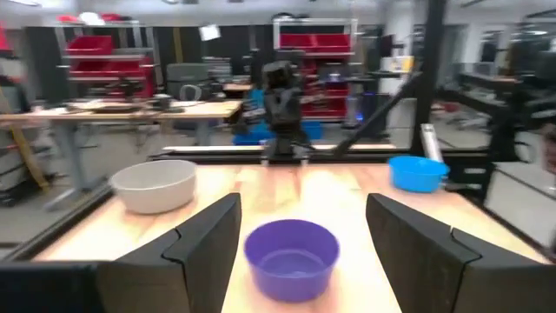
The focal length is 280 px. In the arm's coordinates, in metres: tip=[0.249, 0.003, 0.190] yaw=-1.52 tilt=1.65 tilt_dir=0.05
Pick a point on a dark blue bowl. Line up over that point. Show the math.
Dark blue bowl: at (291, 255)
Where the gripper would land: below the image
Offset right in the image ≈ 0.005 m
Offset up in the image ≈ 0.255 m
Image right, in the arm's axes = (cos(yaw), sin(yaw)) = (cos(-1.52), sin(-1.52)) = (0.051, -0.999)
Image up, in the arm's axes = (-sin(yaw), cos(yaw)) = (0.999, 0.051)
Move = offset right × image right + offset up × image up = 0.005 × (0.051, -0.999) + 0.255 × (0.999, 0.051) = (0.255, 0.008) m
Target = tip + move = (0.249, 0.003) + (0.255, 0.008) = (0.504, 0.011) m
Length of the move = √(0.255² + 0.008²) = 0.255 m
Lined up to begin with (within 0.02 m)? 0.255 ≥ 0.02, so no
